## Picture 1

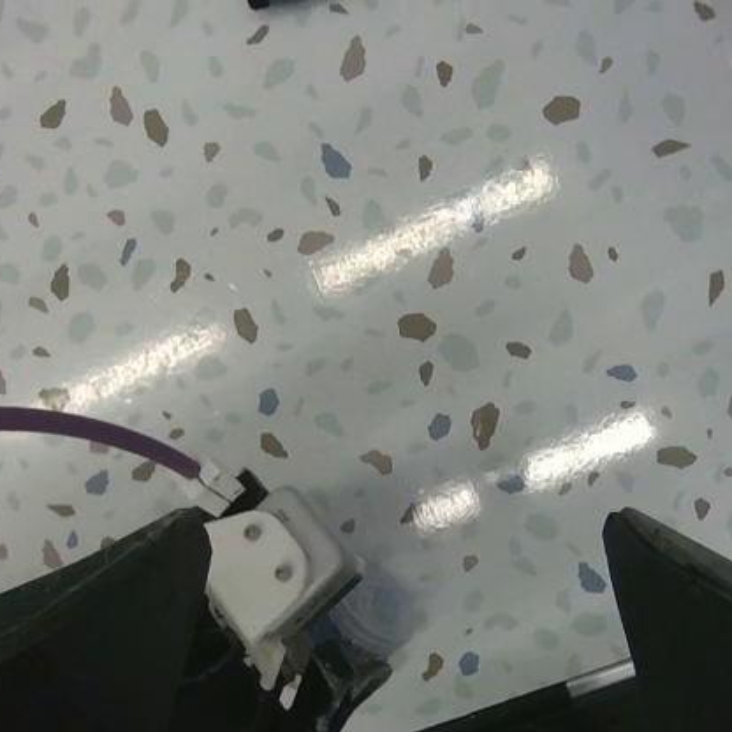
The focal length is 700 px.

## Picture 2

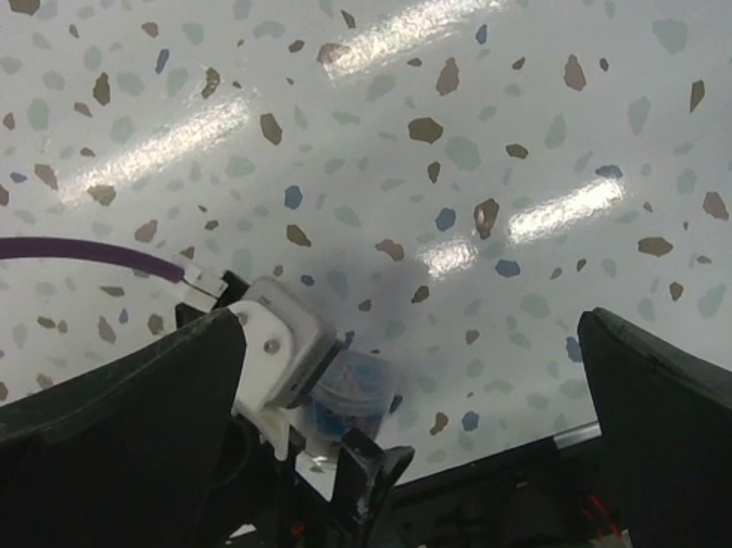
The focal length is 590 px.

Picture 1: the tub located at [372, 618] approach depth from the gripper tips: 10.0 cm
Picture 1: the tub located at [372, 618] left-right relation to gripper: left
